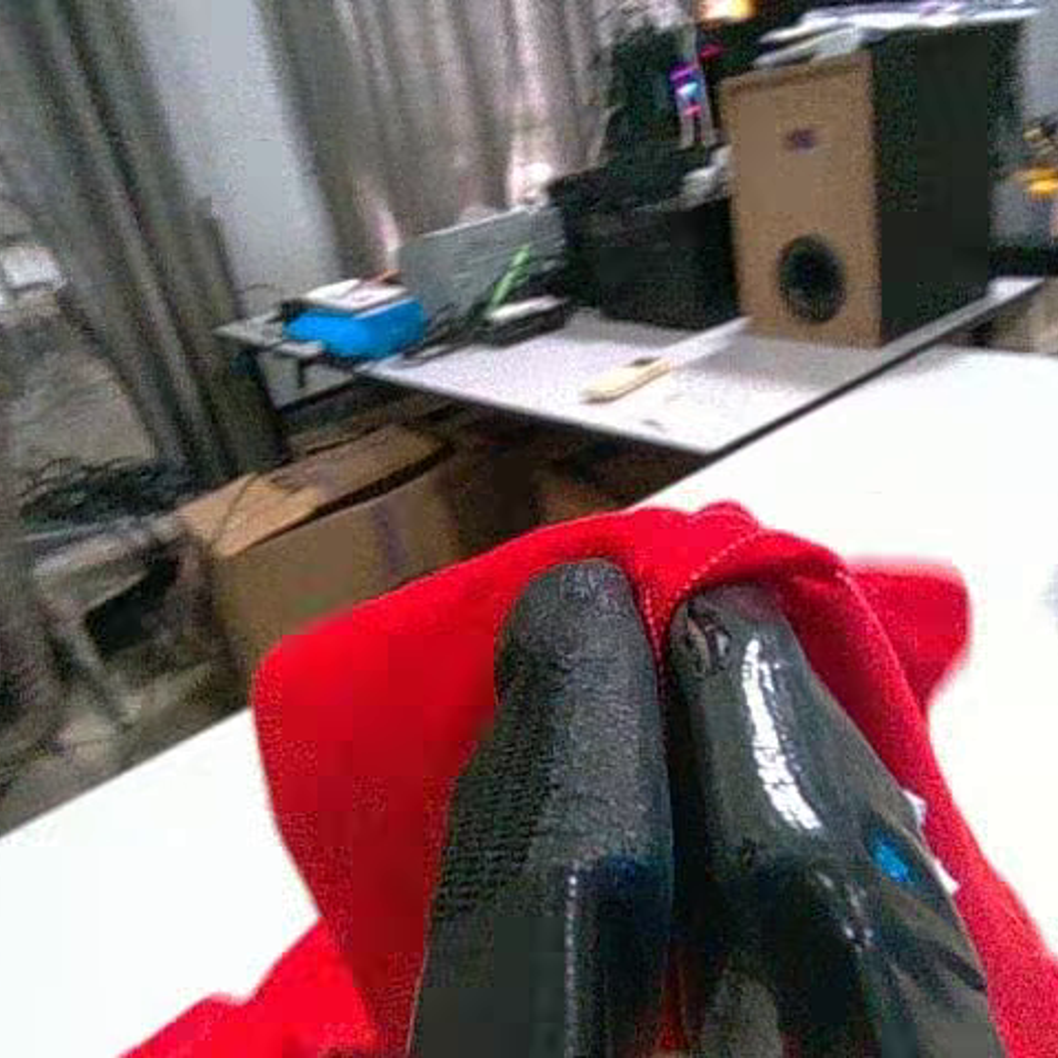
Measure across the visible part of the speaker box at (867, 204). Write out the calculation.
Physical size ≈ 31.8 cm
Edges: (855, 53), (880, 345)
Size in the image = √((880 − 855)² + (345 − 53)²) = 293 px
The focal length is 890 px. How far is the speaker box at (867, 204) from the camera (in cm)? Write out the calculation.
Depth = focal length × physical size / size in the image = 890 × 31.8 / 293 = 96.6 cm
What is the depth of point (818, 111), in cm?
99.0
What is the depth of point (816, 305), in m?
1.103
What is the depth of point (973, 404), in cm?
88.2
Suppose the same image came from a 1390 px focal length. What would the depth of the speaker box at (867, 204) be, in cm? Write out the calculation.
Depth = focal length × physical size / size in the image = 1390 × 31.8 / 293 = 150.9 cm
